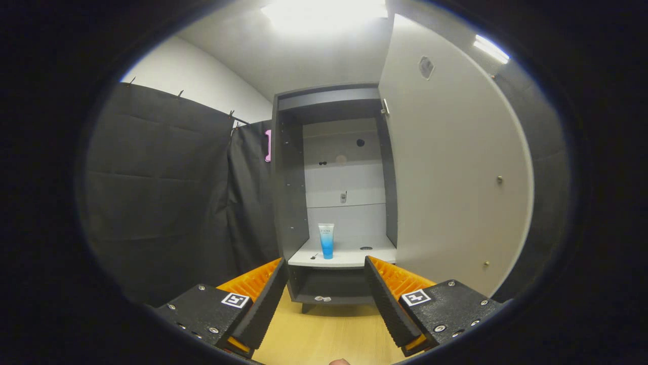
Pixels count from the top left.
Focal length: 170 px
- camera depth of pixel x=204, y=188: 827 millimetres
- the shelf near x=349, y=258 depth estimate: 448 millimetres
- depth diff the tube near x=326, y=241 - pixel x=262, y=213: -510 millimetres
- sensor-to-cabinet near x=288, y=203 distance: 525 millimetres
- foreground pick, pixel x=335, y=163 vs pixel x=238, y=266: pixel x=335, y=163
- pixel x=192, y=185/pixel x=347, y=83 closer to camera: pixel x=347, y=83
